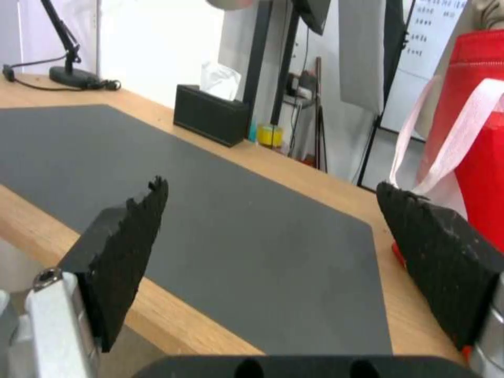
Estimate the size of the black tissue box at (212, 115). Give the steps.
Physical span ≈ 23.9 cm
Edge pixels: (175, 102), (247, 129)
Span in pixels = sqrt((247 - 175)^2 + (129 - 102)^2) = 77 px
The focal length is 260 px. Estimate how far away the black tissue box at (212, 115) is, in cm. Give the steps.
Distance from the camera = focal length * physical span / span in pixels = 260 * 23.9 / 77 = 80.7 cm
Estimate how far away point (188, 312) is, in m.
0.278
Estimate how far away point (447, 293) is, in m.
0.084
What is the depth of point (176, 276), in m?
0.313
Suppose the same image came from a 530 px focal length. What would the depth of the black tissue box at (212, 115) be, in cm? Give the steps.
Distance from the camera = focal length * physical span / span in pixels = 530 * 23.9 / 77 = 164.5 cm
